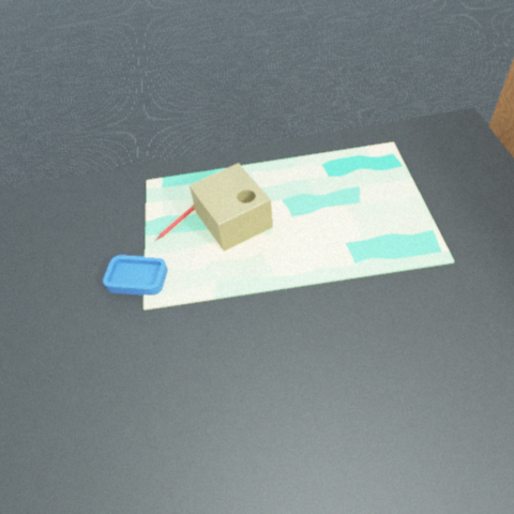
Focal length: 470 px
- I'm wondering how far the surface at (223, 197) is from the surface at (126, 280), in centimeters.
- approx. 18.0 cm
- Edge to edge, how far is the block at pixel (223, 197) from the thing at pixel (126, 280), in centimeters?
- approx. 8.2 cm
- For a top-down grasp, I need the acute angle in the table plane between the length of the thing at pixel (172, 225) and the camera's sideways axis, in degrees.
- approx. 51 degrees
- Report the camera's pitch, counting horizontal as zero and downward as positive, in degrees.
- approx. 51 degrees
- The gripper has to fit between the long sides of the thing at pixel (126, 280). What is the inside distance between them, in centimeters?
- approx. 4.2 cm
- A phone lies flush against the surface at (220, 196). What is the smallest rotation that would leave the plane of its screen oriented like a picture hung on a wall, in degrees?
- approx. 90 degrees
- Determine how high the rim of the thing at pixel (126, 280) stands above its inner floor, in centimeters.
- approx. 1.0 cm
